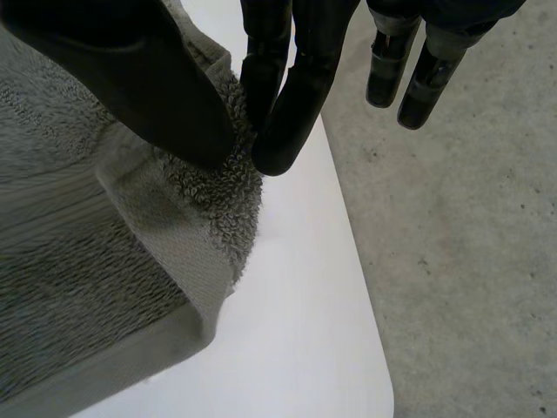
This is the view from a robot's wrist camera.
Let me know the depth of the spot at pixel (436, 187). 55.5 cm or so.
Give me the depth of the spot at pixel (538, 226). 48.2 cm or so.
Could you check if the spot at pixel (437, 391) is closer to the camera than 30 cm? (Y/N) N
